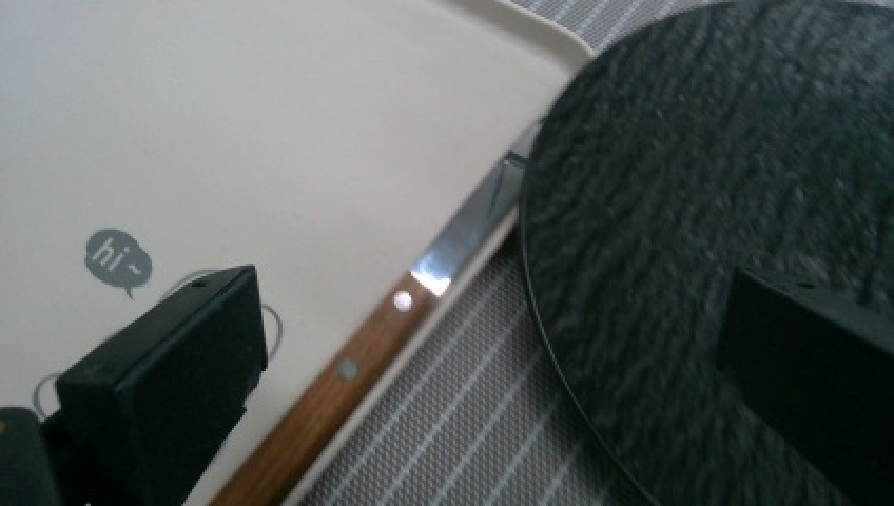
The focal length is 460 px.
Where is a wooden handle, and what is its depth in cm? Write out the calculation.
Pixel: (264, 479)
Edge pixels: (310, 387), (346, 417)
Size in the image = √((346 − 310)² + (417 − 387)²) = 47 px
True size ≈ 1.5 cm
Depth = focal length × true size ÷ size in the image = 460 × 1.5 ÷ 47 = 14.7 cm
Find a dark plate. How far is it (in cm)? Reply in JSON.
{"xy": [711, 167], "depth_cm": 16.5}
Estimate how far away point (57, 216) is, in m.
0.180
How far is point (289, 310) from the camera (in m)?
0.162
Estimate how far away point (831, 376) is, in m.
0.067
